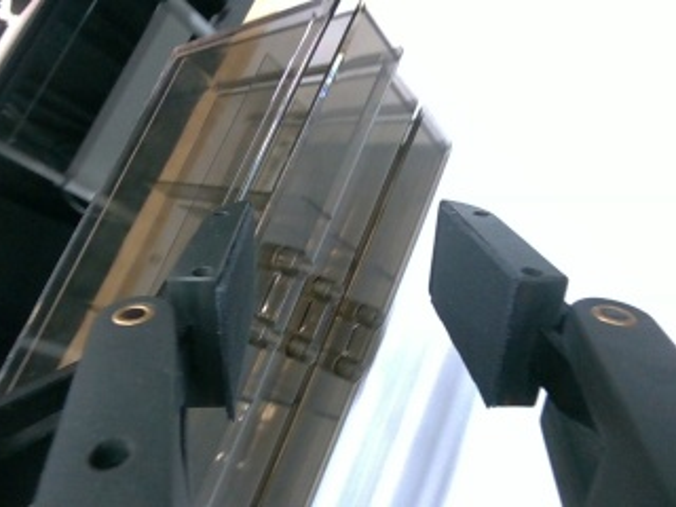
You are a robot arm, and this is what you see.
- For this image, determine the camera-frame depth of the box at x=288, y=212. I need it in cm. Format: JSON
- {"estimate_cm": 17.5}
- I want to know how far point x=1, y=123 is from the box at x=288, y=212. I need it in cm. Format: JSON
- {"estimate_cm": 153.9}
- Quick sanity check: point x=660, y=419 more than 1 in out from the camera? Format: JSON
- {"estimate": true}
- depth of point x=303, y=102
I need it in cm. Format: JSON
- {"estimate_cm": 17.2}
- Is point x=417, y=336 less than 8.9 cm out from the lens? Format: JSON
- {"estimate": false}
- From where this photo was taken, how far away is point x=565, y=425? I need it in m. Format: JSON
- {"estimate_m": 0.077}
